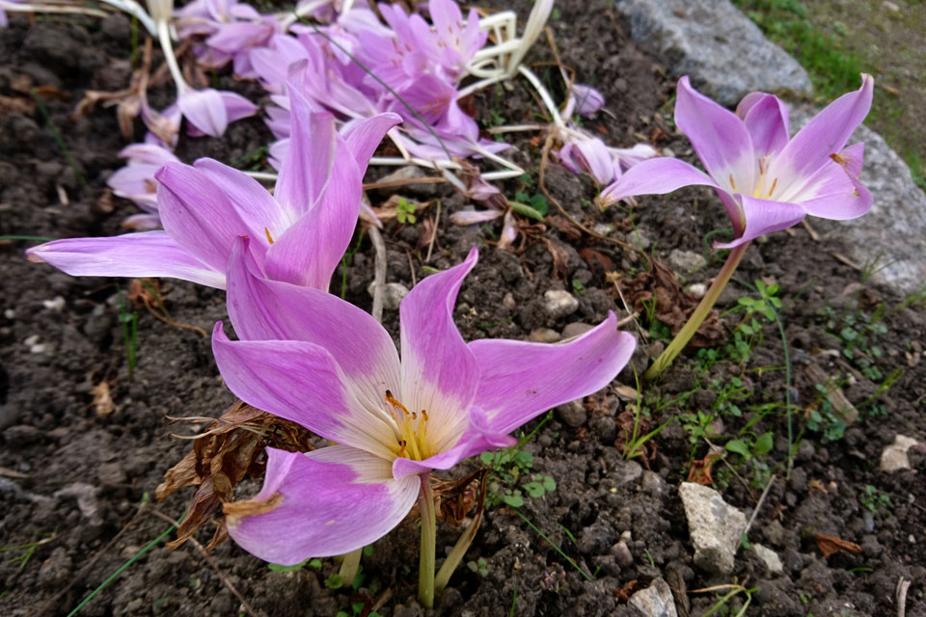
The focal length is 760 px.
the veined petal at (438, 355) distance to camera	235 millimeters
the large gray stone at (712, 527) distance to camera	352 millimeters
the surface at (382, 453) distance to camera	248 millimeters
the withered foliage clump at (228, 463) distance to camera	252 millimeters
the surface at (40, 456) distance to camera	374 millimeters
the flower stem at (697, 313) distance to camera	377 millimeters
